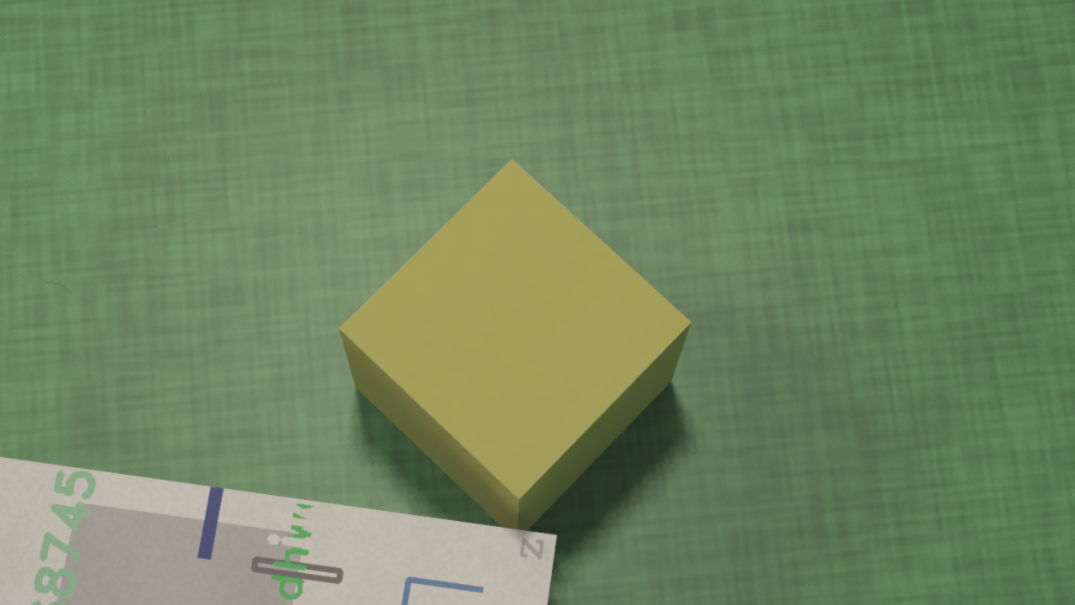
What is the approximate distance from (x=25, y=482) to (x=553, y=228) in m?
0.102

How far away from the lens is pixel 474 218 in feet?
1.186

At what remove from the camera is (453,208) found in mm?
407

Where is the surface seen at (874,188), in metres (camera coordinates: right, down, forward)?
(0.066, -0.022, 0.409)

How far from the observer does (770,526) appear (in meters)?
0.391

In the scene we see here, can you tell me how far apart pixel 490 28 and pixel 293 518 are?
4.43 inches

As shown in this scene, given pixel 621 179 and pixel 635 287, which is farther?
pixel 621 179

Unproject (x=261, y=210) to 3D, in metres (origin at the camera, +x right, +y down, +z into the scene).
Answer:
(-0.054, -0.018, 0.406)

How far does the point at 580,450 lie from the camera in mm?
366

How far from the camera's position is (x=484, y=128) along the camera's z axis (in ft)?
1.349

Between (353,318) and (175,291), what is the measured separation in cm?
5.9

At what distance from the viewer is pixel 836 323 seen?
0.402m

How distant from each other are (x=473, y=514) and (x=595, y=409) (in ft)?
0.160

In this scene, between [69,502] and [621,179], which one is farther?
[621,179]

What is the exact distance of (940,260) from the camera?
40.6 cm

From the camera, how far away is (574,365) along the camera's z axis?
13.96 inches
